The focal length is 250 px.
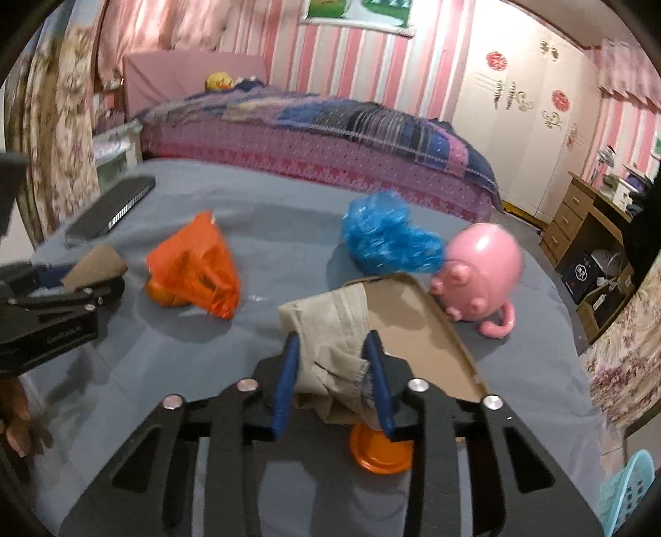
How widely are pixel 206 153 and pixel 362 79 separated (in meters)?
2.15

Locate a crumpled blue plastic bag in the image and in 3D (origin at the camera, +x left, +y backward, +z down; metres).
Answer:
(384, 236), at (-0.044, -0.205, -0.029)

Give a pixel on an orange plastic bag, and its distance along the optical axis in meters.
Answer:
[194, 264], 0.149 meters

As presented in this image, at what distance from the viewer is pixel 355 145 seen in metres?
0.95

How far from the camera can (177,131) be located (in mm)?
1085

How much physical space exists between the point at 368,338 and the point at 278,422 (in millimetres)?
61

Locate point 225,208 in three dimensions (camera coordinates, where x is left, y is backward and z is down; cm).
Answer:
(11.5, -25.4, -6.8)

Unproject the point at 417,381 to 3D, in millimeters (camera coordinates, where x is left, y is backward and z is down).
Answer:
(-29, -77, 37)

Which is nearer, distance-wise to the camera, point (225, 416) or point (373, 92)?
point (225, 416)

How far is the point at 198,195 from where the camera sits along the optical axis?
0.28 m

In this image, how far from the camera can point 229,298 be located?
16.3 cm

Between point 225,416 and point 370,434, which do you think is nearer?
point 225,416

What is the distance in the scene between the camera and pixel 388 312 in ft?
0.65

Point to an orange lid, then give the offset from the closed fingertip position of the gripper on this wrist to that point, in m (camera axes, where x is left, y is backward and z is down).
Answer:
(380, 450), offset (-0.025, 0.019, 0.060)

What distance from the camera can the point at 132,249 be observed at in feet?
0.65

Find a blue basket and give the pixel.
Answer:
[628,492]

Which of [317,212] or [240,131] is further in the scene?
[240,131]

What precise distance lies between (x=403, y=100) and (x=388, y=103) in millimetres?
172

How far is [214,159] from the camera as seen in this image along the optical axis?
45.17 inches

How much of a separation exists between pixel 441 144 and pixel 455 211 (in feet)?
0.97

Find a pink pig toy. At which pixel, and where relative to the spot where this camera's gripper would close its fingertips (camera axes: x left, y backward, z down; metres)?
(483, 269), offset (-0.117, -0.043, -0.038)

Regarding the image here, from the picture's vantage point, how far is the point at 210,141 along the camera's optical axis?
1089 millimetres
